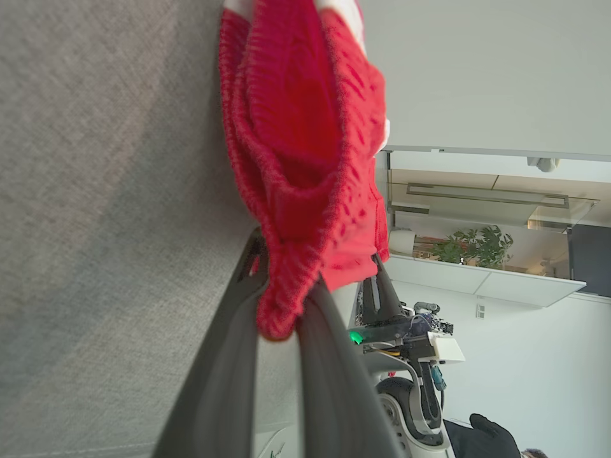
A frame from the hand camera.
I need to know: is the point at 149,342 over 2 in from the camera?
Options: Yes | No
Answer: Yes
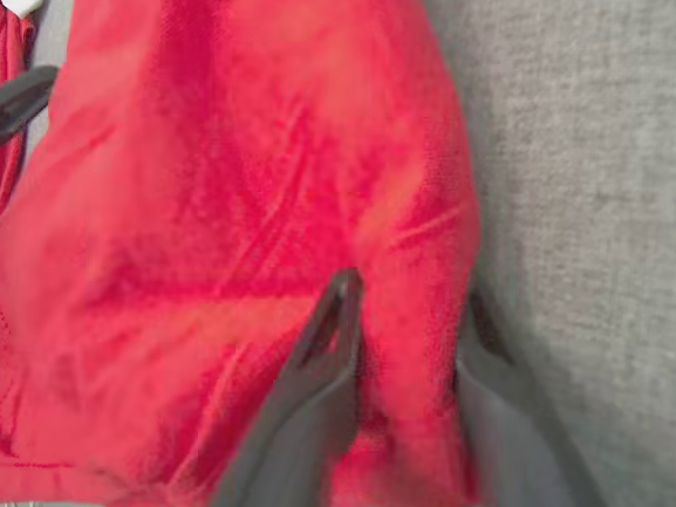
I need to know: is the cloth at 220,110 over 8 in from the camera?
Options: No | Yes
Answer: No
